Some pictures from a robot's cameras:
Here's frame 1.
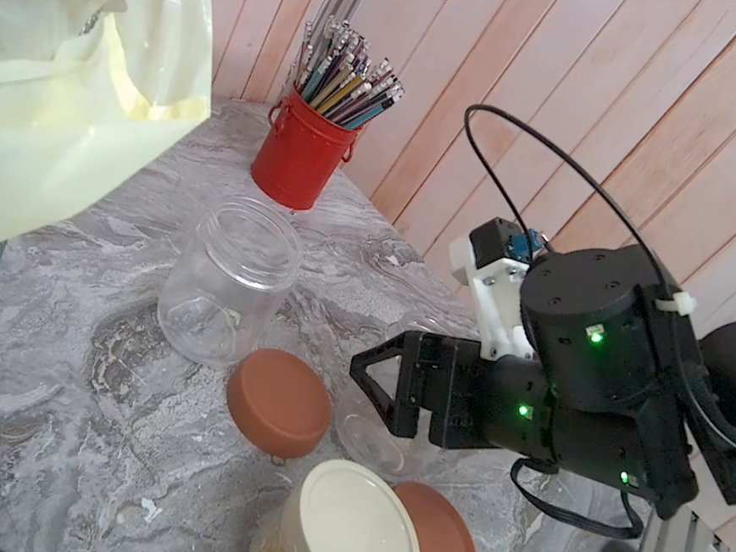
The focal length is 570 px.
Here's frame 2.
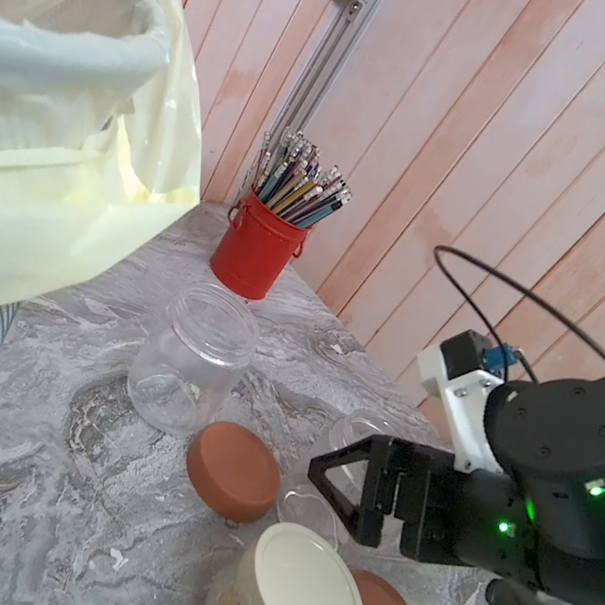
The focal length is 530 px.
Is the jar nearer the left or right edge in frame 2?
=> Left
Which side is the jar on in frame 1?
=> Left
